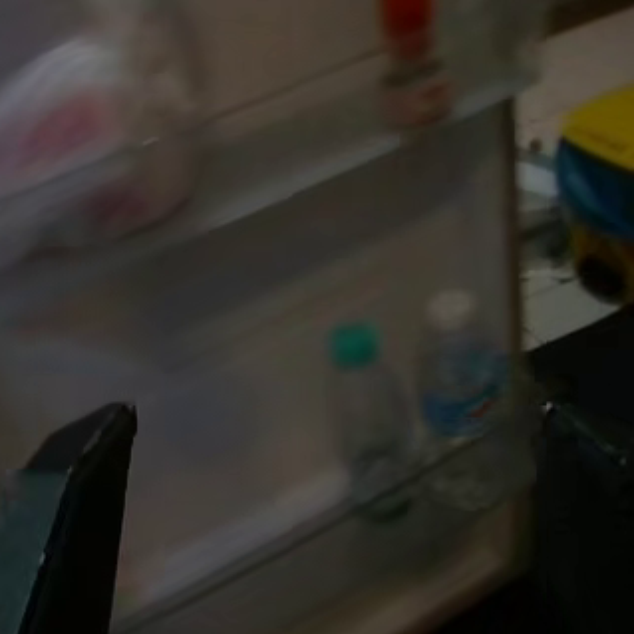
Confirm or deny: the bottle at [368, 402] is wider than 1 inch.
Yep.
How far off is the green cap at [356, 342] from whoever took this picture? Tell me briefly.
Somewhere near 16.4 inches.
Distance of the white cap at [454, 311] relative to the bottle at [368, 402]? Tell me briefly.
Around 2.8 inches.
